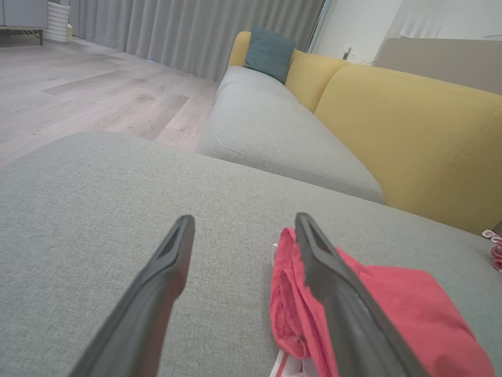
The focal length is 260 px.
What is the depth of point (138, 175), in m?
0.354
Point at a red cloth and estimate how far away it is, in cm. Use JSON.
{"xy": [409, 295], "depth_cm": 24.4}
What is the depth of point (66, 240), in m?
0.234
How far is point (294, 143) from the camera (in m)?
0.762
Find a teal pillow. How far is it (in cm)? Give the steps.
Location: (272, 47)
Opposite edges: (249, 46), (289, 62)
Size in pixels = sqrt((289 - 249)**2 + (62 - 46)**2) = 43 px
Actual size ~ 43.2 cm
Depth = focal length * actual size / size in pixels = 260 * 43.2 / 43 = 261.2 cm
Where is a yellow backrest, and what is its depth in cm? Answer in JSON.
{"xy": [453, 144], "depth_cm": 64.3}
